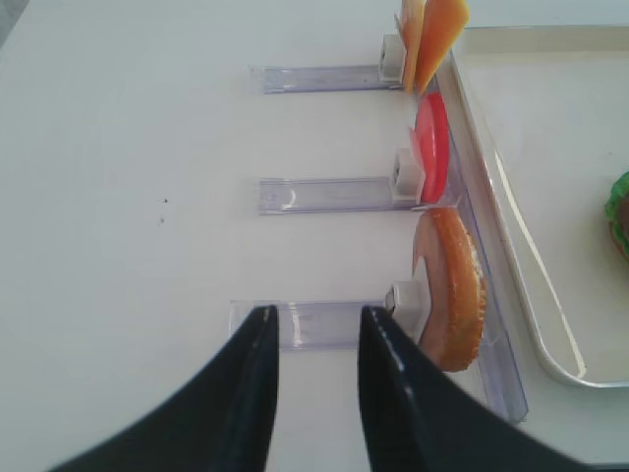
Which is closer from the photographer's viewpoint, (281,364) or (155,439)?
(155,439)

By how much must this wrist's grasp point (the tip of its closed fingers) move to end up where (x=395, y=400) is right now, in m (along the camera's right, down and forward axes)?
(0.012, 0.002, -0.042)

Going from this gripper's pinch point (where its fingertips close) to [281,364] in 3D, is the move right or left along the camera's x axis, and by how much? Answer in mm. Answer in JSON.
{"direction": "left", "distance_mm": 23}

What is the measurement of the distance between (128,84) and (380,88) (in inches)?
9.91

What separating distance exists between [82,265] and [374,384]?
0.324 meters

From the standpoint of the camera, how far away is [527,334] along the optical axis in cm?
32.6

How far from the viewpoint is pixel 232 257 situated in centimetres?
36.6

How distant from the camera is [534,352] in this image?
1.051ft

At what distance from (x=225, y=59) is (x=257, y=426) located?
1.553 ft

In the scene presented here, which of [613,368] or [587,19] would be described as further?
[587,19]

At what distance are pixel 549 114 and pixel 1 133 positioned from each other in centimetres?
50.5

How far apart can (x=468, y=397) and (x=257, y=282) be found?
283 mm

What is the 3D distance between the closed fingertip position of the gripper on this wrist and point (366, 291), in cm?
23.1

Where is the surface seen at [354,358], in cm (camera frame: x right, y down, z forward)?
(2.5, 9.5, 31.9)

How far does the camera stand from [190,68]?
0.498 meters

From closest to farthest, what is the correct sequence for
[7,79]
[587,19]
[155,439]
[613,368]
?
[155,439] → [613,368] → [7,79] → [587,19]

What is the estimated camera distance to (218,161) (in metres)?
0.423

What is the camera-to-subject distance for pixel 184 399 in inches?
2.98

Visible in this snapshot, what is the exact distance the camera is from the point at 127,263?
0.364 metres

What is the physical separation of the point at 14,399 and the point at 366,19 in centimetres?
48.1

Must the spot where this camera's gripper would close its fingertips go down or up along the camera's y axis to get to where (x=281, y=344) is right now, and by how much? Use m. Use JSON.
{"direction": "down", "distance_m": 0.059}

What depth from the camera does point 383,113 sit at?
456mm

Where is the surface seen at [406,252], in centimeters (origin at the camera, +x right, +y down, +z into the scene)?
(6.9, 2.9, 36.7)

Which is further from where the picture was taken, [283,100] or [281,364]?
[283,100]

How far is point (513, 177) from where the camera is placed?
408mm

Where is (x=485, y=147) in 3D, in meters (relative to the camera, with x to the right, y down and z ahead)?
(0.148, -0.058, 0.422)

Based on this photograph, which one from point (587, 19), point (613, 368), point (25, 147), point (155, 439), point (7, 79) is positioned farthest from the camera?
point (587, 19)
